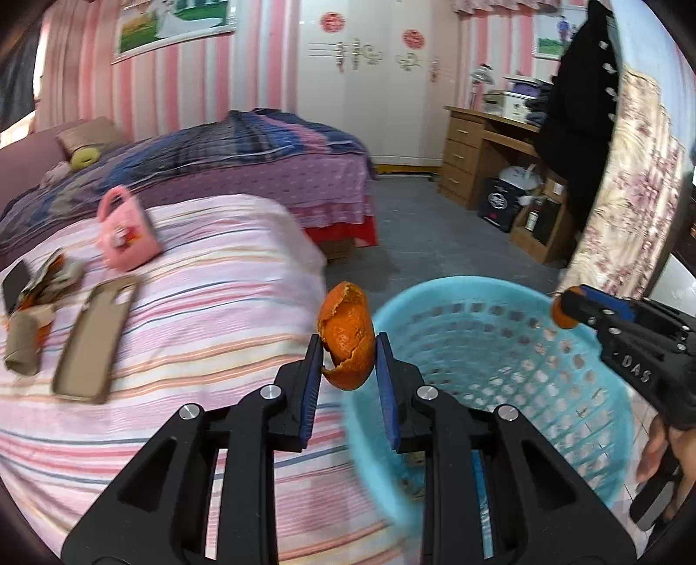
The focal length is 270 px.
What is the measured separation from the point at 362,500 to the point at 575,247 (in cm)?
178.0

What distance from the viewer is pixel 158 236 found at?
0.287 metres

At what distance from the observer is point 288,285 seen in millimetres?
245

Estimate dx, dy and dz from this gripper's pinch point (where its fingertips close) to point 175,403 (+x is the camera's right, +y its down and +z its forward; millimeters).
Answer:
(-111, 47, 2)

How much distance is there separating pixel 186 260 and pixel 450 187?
203.2cm

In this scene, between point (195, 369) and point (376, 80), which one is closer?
point (195, 369)

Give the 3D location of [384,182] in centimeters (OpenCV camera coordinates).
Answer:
(31.1, -79.6, 216.4)

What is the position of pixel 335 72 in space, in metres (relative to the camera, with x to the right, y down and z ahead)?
(-0.098, -1.636, 1.704)

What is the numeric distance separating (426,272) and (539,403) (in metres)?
0.929

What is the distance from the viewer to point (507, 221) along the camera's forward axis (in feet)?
4.937

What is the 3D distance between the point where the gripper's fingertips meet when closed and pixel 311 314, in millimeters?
109

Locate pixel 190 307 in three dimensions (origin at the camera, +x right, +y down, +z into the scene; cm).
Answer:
(-13.0, 2.5, 19.4)

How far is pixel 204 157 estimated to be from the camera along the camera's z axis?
70.5 cm

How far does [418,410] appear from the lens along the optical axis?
0.069 metres

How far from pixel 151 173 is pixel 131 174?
0.323 feet

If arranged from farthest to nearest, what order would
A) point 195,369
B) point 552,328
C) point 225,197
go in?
point 225,197 → point 552,328 → point 195,369

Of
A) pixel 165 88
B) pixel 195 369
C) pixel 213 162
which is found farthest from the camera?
pixel 165 88

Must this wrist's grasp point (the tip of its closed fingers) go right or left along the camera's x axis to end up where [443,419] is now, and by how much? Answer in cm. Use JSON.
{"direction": "right", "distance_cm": 2.6}

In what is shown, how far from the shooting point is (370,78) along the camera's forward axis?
1811mm

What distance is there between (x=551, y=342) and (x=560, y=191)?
4.412 feet

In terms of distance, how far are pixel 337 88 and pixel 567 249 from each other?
6.691 ft

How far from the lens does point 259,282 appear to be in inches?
9.10

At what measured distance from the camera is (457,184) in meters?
1.819

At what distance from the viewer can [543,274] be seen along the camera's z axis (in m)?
1.175

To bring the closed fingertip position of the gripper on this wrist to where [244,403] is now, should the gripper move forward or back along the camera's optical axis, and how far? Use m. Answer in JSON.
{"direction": "back", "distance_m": 0.064}

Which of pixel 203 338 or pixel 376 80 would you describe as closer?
pixel 203 338

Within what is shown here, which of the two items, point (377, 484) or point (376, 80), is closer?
point (377, 484)
